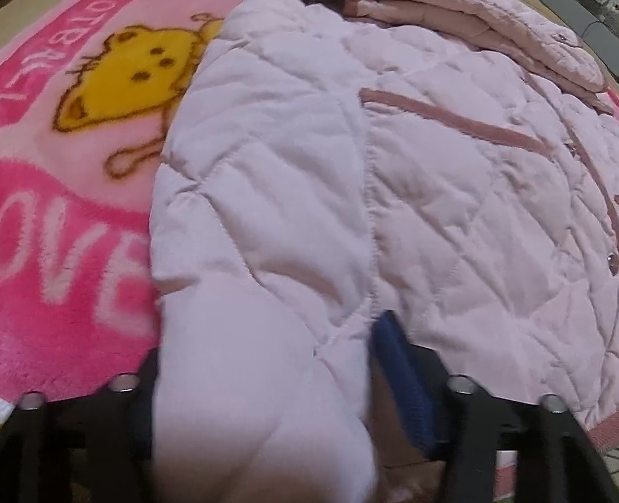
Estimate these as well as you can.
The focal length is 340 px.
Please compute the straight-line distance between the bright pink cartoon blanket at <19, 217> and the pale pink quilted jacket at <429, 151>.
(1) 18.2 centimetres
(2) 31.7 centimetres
1
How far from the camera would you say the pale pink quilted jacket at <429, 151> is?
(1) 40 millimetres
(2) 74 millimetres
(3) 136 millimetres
3
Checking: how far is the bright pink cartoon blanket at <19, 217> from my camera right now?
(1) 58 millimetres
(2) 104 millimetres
2
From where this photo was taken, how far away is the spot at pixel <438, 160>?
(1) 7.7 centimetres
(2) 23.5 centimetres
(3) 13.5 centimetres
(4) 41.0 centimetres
3
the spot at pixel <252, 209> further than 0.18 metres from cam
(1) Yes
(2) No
2
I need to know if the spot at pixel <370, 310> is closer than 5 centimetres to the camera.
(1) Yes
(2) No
2
